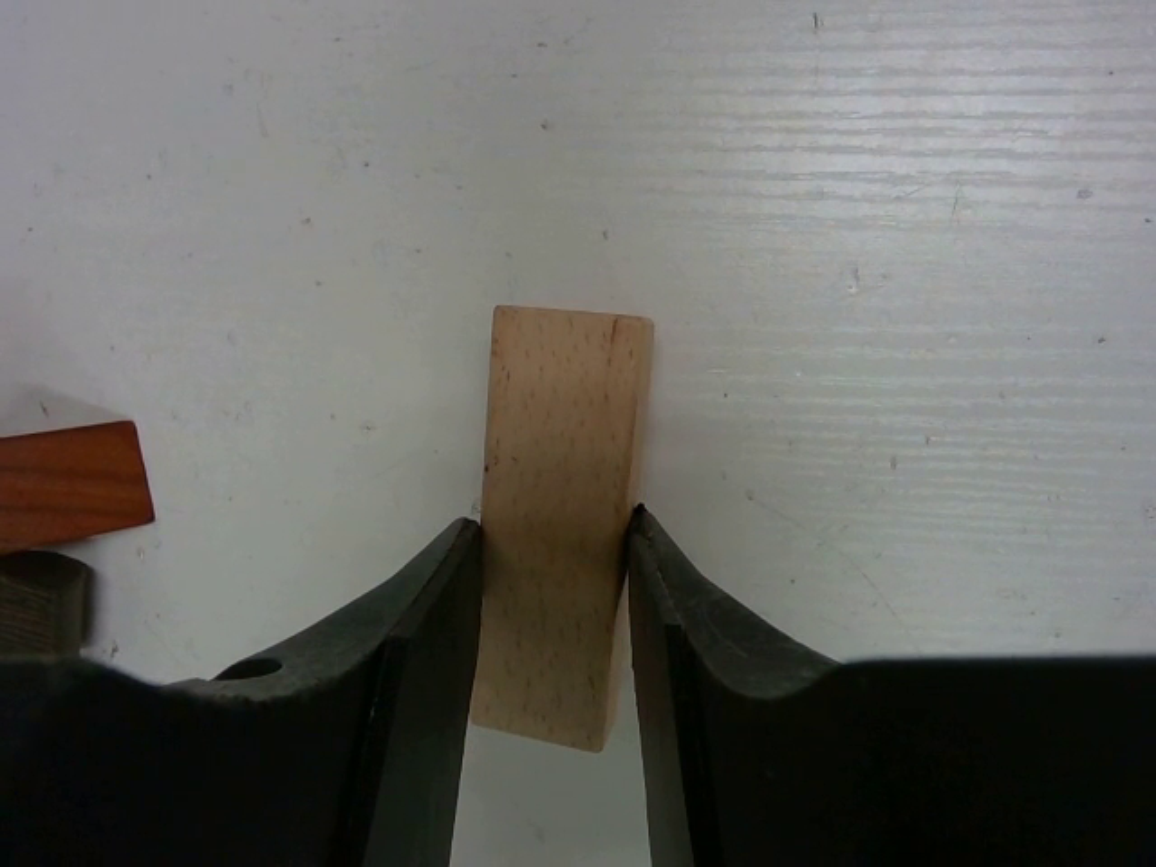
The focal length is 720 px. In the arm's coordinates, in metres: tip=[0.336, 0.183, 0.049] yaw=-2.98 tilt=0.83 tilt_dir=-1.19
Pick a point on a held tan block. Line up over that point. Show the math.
Held tan block: pixel (564, 416)
Going straight down, the gripper lands at: (556, 530)
Error right in the picture ≈ 0.005 m
Error up in the picture ≈ 0.024 m
Picture right, in the arm's axes = (cos(yaw), sin(yaw)) = (cos(-2.98), sin(-2.98)) = (-0.987, -0.161)
Picture up, in the arm's axes = (-sin(yaw), cos(yaw)) = (0.161, -0.987)
Move = error right · picture right + error up · picture up = 0.005 · (-0.987, -0.161) + 0.024 · (0.161, -0.987) = (-0.001, -0.024) m
Goal = tip + move = (0.336, 0.183) + (-0.001, -0.024) = (0.335, 0.159) m
Length of the move = √((-0.001)² + (-0.024)²) = 0.024 m
Lined up to begin with (within 0.02 m)? 0.024 ≥ 0.02, so no
